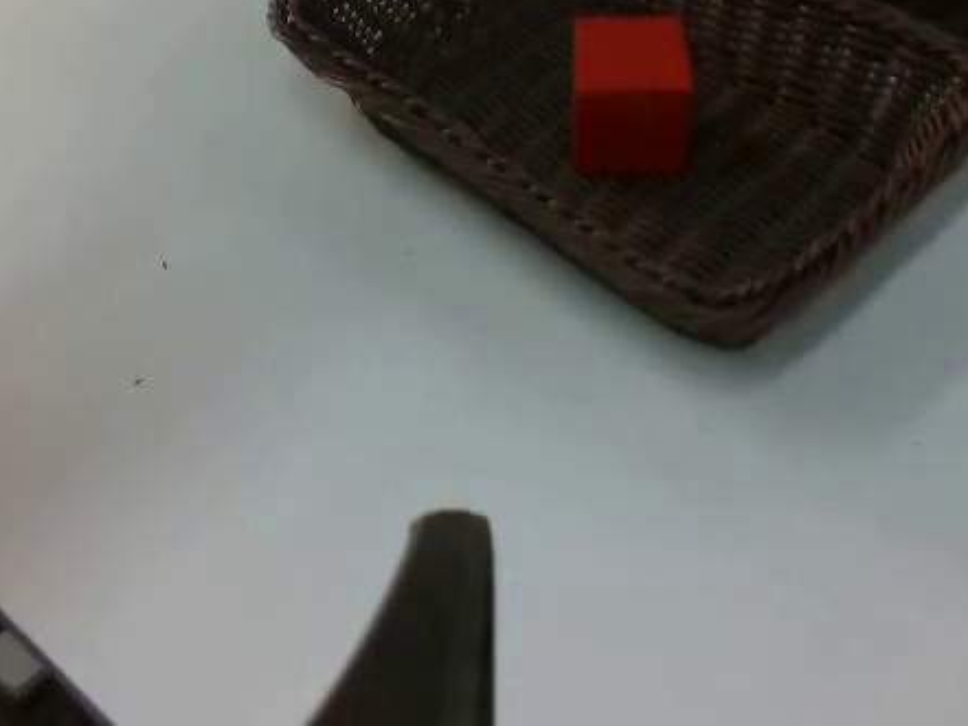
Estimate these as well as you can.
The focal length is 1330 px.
| the red cube measured width | 5.0 centimetres. |
